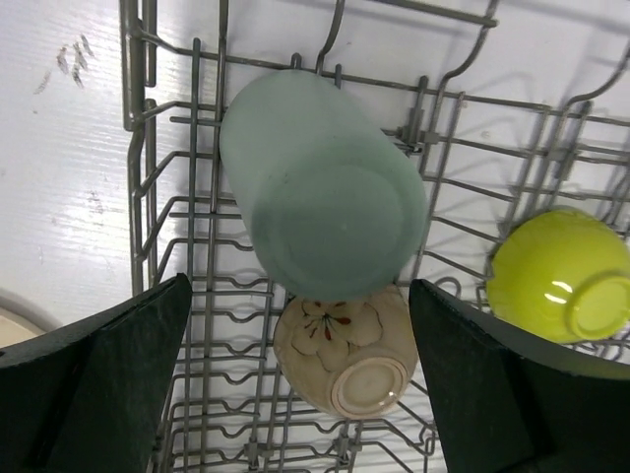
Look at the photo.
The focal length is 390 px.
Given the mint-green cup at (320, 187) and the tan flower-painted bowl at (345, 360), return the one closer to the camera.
The mint-green cup.
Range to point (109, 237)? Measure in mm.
253mm.
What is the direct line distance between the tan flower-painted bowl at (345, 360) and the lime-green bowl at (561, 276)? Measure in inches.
6.5in.
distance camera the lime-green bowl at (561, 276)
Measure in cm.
27.0cm.
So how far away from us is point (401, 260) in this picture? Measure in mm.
135mm.
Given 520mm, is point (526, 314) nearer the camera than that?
Yes.
